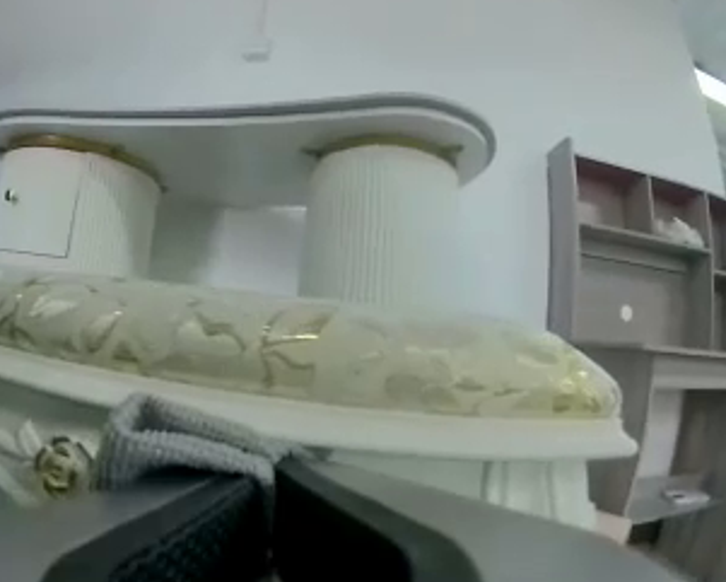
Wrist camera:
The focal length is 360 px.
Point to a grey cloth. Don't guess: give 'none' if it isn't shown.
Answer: 177,435
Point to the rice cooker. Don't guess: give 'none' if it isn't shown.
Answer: none
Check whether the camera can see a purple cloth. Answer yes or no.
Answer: no
